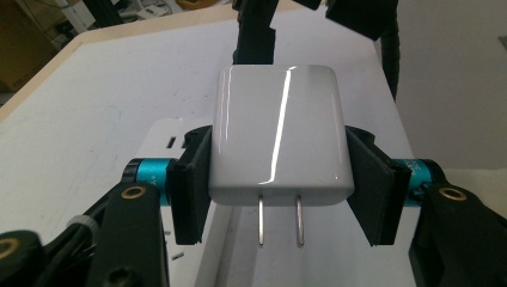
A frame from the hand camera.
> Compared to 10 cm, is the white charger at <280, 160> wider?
no
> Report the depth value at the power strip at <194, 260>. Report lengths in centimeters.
Depth: 15.3 cm.
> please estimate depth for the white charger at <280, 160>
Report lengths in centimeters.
I'd estimate 9.0 cm.
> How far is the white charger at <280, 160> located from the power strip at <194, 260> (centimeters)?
Looks like 9.9 cm.
